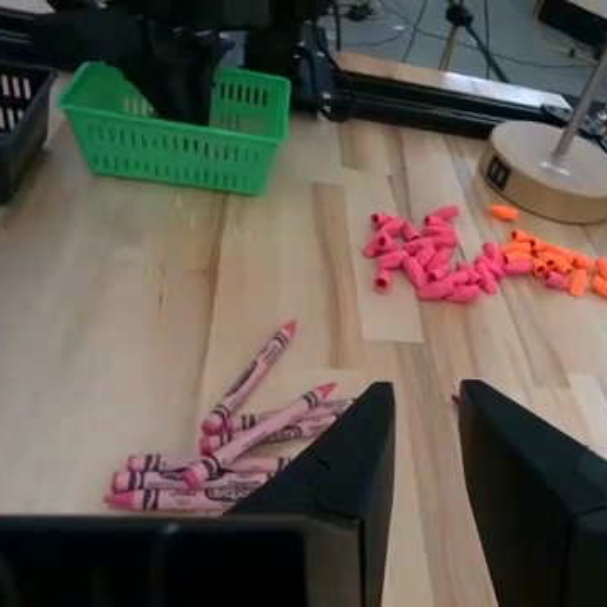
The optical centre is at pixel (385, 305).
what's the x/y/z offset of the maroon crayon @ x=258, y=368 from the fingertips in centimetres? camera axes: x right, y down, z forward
-7.9, 1.6, 19.6
